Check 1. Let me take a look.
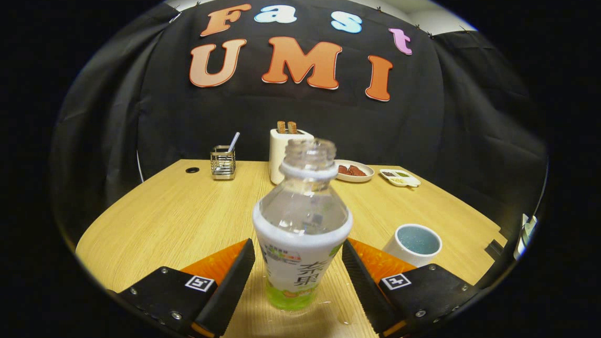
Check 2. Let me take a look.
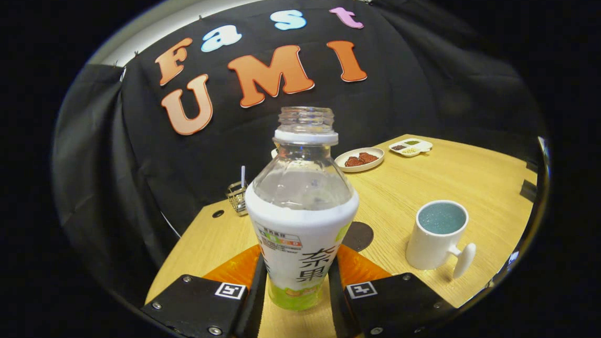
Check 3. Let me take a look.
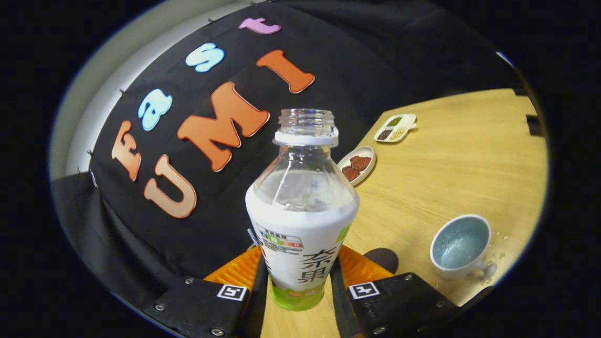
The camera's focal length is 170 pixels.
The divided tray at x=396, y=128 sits 57.4 centimetres from the camera.
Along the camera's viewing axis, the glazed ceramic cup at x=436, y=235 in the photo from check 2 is 14.8 centimetres out.
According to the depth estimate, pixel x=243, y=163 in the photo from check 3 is 66.3 centimetres from the camera.
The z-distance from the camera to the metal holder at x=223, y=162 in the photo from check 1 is 45.8 centimetres.
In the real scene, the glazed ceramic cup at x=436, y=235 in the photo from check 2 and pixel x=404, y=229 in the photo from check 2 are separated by 14.7 centimetres, point to point.
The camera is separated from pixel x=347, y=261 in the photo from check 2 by 10.4 centimetres.
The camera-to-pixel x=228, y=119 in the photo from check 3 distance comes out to 63.1 centimetres.
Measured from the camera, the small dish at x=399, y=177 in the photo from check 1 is 61.2 centimetres away.
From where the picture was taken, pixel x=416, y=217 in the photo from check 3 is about 28.6 centimetres away.
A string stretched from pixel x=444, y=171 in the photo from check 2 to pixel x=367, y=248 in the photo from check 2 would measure 39.5 centimetres.
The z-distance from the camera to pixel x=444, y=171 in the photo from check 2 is 40.5 centimetres.
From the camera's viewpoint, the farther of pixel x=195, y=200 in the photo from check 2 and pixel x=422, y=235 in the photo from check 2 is pixel x=195, y=200 in the photo from check 2.
